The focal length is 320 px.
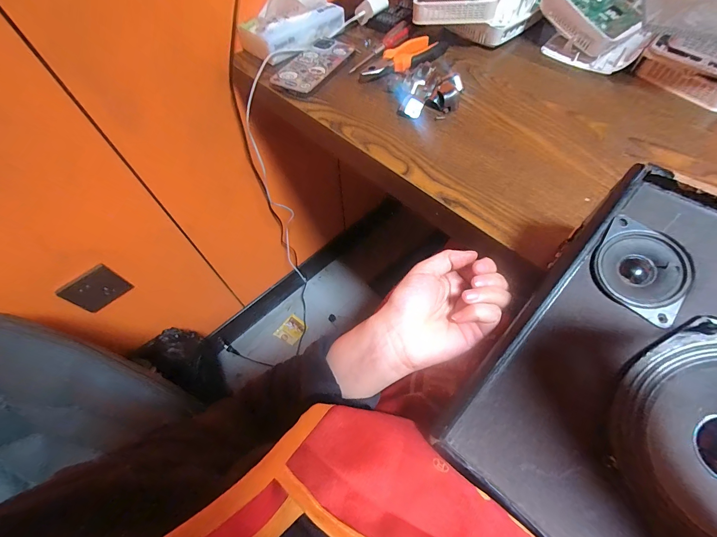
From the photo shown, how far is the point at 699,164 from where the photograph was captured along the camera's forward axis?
1.153 feet

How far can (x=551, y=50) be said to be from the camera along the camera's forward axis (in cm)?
47.5

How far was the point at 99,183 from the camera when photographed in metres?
0.44

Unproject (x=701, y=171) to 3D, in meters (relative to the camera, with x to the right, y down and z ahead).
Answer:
(0.375, -0.106, 0.345)

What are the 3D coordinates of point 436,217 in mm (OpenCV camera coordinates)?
(89, -58, 359)

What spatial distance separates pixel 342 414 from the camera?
0.671 ft

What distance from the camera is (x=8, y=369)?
516mm

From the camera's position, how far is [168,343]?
29.72 inches

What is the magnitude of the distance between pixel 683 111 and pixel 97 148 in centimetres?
73.1

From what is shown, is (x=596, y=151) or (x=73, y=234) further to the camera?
(x=73, y=234)

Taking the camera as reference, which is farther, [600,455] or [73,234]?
[73,234]

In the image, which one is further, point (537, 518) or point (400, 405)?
point (400, 405)

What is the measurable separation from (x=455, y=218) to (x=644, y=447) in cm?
24.3

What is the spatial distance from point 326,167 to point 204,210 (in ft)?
1.06

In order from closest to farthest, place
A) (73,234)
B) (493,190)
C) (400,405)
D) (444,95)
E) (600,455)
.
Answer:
(600,455) → (400,405) → (493,190) → (444,95) → (73,234)

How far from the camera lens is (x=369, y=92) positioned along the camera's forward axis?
0.44 m

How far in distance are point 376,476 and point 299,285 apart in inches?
36.38

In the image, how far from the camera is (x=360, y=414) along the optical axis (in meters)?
0.21

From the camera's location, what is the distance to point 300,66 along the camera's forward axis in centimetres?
45.0

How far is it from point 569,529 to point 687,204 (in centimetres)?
21.2

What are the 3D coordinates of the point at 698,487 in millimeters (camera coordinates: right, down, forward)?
(187, 121, 173)

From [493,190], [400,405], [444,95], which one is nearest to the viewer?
[400,405]

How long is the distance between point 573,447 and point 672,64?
504mm
